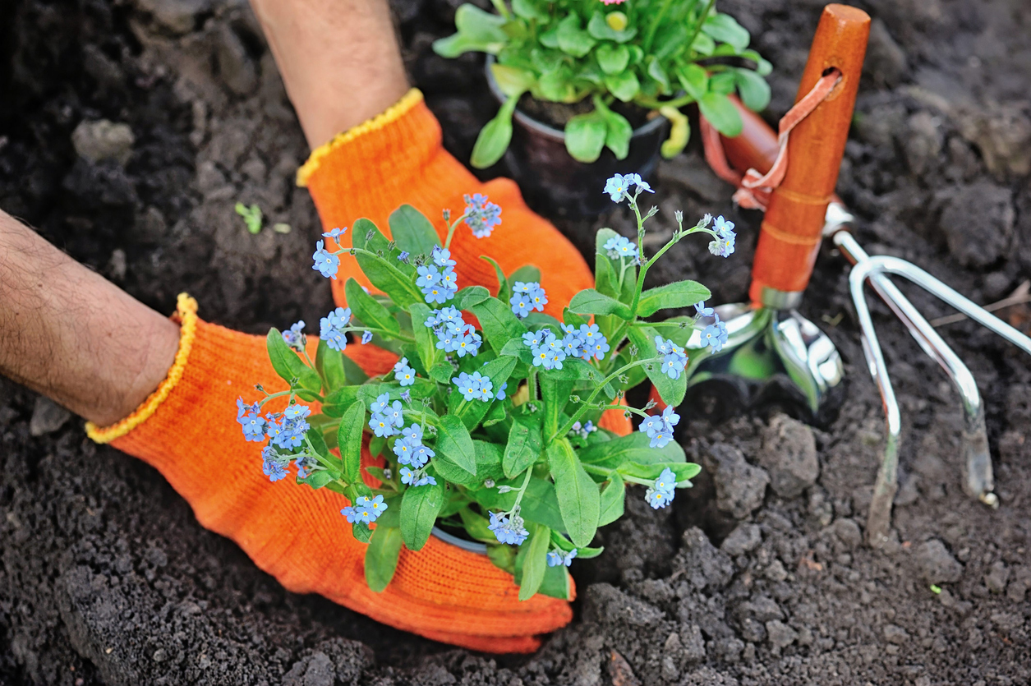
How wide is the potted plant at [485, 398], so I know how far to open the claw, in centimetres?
19.9
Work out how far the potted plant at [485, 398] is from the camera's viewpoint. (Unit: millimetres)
470
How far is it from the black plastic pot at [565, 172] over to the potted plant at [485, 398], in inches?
10.0
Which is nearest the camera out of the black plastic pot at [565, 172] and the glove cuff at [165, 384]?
glove cuff
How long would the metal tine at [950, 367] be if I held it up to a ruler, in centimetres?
15.5
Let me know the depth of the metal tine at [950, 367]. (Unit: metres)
0.586
